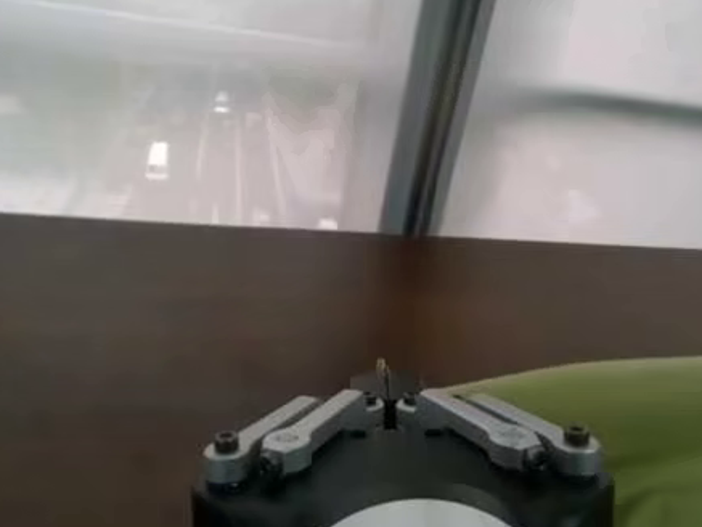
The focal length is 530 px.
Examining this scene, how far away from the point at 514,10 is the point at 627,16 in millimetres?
155

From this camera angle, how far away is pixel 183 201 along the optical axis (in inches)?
27.17

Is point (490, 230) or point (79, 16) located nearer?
point (79, 16)

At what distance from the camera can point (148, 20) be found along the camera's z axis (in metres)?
0.578

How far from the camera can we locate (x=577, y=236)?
810mm

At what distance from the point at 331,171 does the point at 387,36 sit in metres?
0.182

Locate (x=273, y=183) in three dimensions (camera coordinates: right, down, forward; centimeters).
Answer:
(-10.1, -10.5, 70.0)

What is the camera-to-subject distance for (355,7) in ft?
1.987

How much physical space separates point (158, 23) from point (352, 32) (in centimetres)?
21.8

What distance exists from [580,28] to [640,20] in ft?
0.265

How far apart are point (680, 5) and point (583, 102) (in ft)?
0.528

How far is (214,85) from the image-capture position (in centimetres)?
62.7

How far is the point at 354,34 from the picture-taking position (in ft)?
2.039

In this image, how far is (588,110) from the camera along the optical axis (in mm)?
714

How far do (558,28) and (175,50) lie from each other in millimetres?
467

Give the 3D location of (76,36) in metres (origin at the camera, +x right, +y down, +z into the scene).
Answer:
(-0.298, -0.246, 0.574)

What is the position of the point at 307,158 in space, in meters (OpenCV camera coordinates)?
(-0.056, -0.137, 0.690)

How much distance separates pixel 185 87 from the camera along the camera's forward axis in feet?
2.043

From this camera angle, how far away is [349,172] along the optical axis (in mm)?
710
